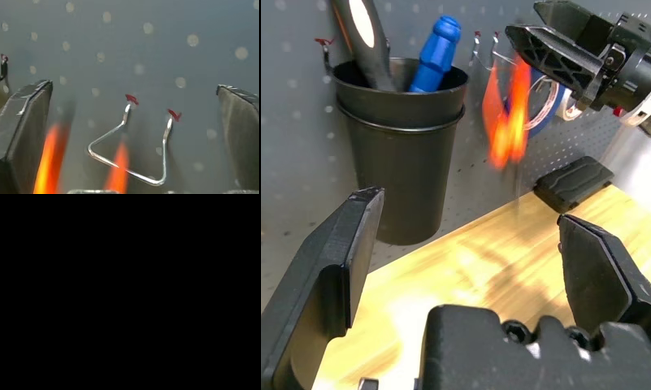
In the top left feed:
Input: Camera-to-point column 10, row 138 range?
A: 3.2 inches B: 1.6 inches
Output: A
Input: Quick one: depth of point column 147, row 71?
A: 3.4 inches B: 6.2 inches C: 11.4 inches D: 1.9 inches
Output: B
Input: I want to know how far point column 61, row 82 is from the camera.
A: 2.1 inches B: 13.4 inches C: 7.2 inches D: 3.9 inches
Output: C
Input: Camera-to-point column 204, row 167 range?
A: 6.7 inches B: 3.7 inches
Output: A
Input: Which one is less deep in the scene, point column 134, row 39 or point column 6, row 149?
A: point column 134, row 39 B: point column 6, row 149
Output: B
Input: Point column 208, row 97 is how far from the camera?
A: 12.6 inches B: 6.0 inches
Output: B
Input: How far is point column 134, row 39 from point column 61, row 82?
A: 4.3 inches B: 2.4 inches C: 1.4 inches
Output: B
